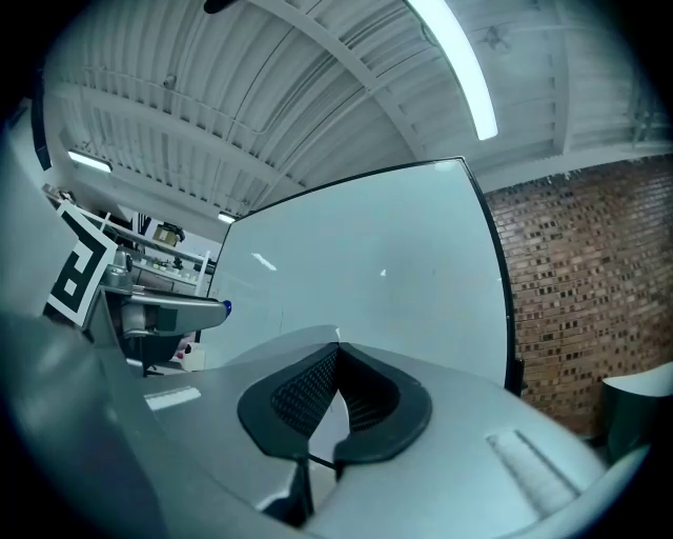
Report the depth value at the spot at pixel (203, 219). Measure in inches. 112.5 in
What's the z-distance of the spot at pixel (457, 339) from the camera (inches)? 10.2 in
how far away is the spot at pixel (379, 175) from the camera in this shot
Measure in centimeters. 50.0 cm
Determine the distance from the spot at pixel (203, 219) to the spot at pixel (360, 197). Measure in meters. 3.961 m
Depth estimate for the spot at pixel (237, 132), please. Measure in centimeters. 127.3 cm
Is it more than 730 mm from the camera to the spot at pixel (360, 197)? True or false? false
